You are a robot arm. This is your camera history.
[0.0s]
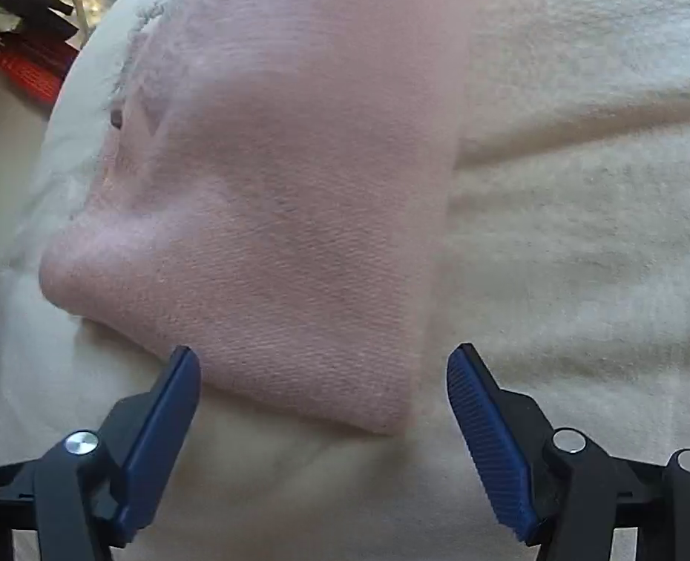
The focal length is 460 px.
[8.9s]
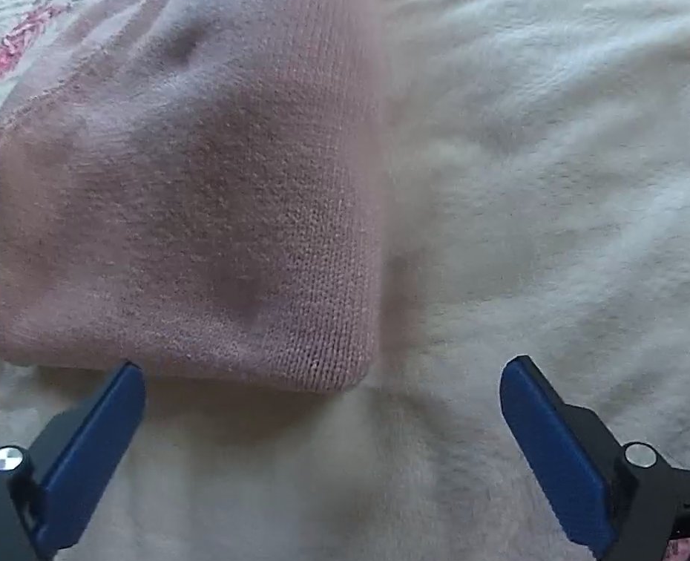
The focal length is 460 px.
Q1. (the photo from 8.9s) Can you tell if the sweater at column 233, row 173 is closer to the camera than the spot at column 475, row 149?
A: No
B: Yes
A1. B

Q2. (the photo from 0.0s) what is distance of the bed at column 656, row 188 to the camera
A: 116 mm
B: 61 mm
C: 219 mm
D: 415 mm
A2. A

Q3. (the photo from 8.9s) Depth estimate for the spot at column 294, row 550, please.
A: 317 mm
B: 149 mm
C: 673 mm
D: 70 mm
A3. B

